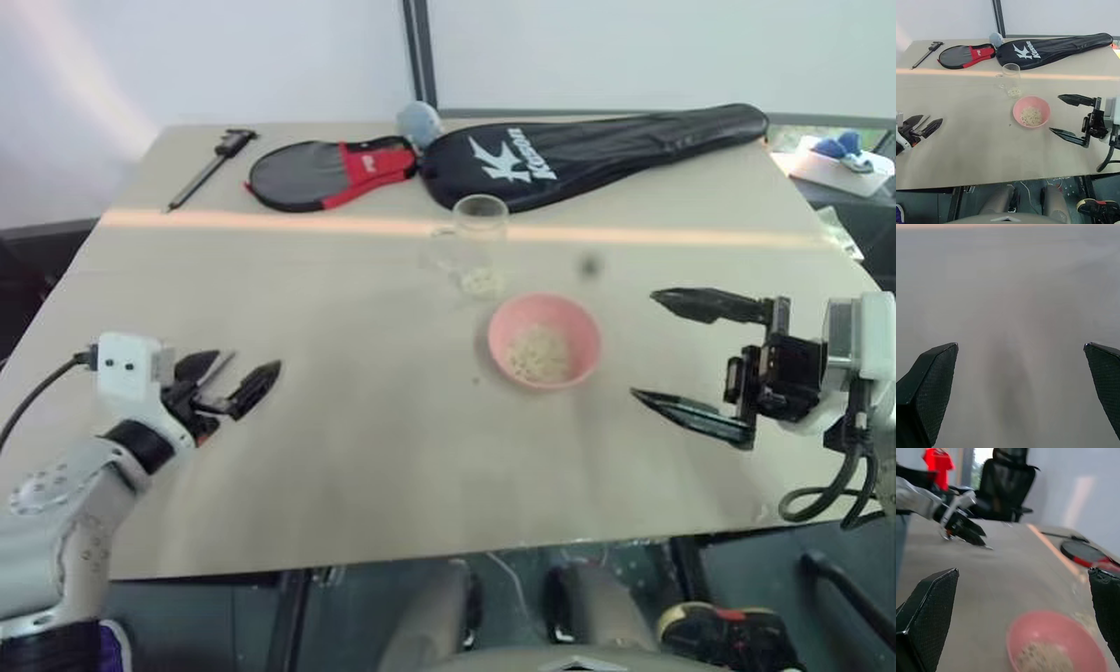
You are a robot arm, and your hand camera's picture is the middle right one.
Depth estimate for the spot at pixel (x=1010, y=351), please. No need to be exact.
16cm.
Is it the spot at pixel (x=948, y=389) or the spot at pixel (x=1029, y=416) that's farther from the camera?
The spot at pixel (x=1029, y=416).
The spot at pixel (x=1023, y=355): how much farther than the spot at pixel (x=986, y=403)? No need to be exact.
3cm.
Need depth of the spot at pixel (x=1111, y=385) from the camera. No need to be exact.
8cm.
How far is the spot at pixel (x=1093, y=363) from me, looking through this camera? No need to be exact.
9cm.
